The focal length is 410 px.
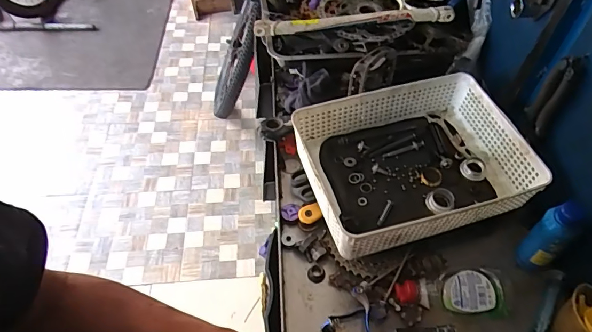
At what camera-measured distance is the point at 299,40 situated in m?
0.791

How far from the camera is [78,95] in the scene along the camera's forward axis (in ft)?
6.608

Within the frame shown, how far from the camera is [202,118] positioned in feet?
6.356

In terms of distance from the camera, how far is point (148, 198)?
5.561ft

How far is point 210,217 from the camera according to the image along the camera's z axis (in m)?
1.647

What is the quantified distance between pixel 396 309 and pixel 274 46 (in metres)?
0.523

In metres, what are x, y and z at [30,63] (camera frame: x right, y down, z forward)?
(-1.300, -0.504, 2.114)

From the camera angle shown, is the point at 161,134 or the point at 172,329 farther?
the point at 161,134

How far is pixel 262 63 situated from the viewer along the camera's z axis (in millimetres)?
1358

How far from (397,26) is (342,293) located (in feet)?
1.670

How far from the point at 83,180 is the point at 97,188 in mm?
82

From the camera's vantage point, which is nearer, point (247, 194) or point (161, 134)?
point (247, 194)

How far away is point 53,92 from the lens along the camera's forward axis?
2.006 metres

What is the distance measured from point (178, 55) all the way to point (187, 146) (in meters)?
0.639

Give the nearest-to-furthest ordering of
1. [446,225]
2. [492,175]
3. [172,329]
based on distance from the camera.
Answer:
[172,329], [446,225], [492,175]

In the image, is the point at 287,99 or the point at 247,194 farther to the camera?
the point at 247,194

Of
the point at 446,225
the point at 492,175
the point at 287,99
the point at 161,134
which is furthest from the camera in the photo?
the point at 161,134

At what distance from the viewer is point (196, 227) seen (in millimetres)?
1617

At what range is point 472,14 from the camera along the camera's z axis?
81.3 cm

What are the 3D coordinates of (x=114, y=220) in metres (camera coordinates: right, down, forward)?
(-0.694, 0.209, 1.634)

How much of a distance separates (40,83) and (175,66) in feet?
2.009

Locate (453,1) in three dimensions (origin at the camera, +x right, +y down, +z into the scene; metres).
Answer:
(0.308, -0.322, 0.790)

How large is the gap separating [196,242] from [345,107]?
42.30 inches
